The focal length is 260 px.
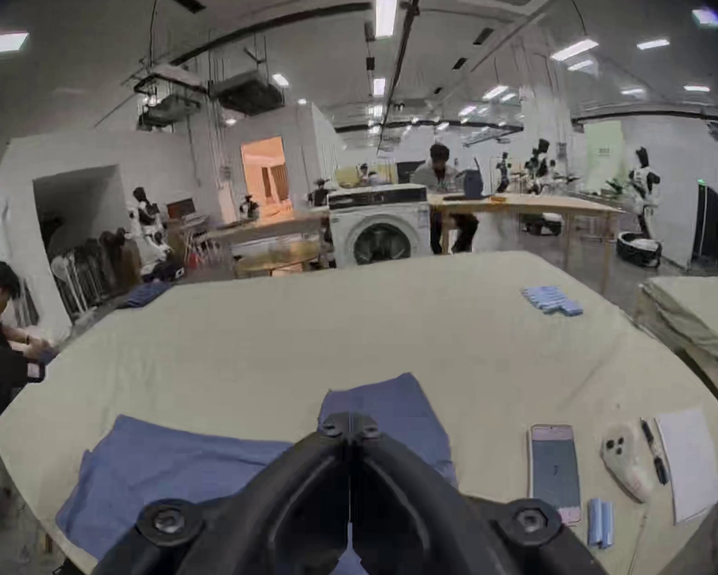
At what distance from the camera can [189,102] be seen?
4011 mm

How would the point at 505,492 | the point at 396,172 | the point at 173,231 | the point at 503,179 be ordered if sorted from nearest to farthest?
the point at 505,492
the point at 173,231
the point at 503,179
the point at 396,172

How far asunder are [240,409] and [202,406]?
0.09 m

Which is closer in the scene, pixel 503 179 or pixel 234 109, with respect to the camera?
pixel 234 109

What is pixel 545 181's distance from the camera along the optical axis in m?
3.23

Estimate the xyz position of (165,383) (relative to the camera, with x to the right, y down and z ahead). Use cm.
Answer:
(-45.1, 22.0, 47.0)

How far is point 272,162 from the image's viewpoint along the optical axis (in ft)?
19.47

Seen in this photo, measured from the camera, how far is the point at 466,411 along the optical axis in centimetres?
36.2

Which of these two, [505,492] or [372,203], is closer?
[505,492]

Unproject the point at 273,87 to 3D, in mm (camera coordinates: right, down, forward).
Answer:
(-1925, -4699, 4711)

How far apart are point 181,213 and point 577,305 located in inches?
242.59

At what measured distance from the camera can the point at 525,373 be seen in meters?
0.41

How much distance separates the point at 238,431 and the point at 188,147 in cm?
702.0

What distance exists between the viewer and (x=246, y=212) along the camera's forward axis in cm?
347.6

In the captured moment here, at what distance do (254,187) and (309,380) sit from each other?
6.83 metres

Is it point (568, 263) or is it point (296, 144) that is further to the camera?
point (296, 144)

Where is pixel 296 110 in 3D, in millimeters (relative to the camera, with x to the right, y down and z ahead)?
(-1487, -4367, 5360)

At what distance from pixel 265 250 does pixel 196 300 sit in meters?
1.27

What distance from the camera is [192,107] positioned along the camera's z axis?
416.3 cm

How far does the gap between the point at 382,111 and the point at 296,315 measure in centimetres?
862.3

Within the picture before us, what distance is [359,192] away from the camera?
144.4cm

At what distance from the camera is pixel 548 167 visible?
121.51 inches

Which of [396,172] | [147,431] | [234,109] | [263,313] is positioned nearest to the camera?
[147,431]
